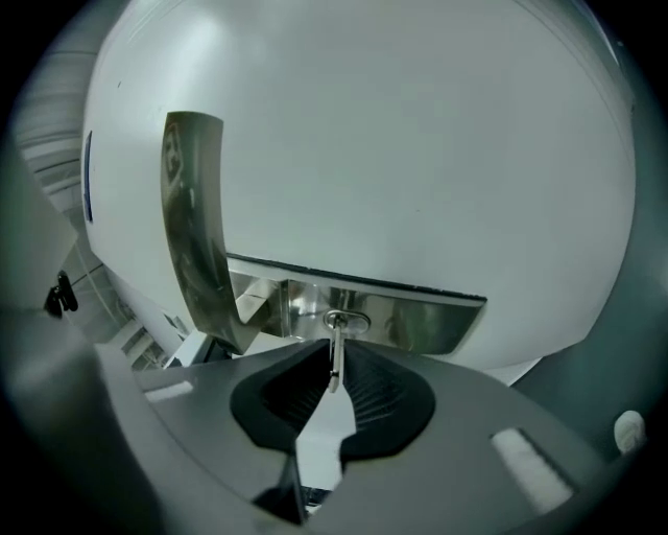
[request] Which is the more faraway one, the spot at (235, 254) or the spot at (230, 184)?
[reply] The spot at (235, 254).
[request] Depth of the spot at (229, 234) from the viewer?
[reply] ~0.124 metres.
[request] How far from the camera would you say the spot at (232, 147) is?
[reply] ~0.095 metres.
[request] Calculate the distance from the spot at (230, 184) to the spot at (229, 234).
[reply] ~0.044 metres.
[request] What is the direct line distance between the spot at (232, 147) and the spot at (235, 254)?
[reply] ~0.092 metres.
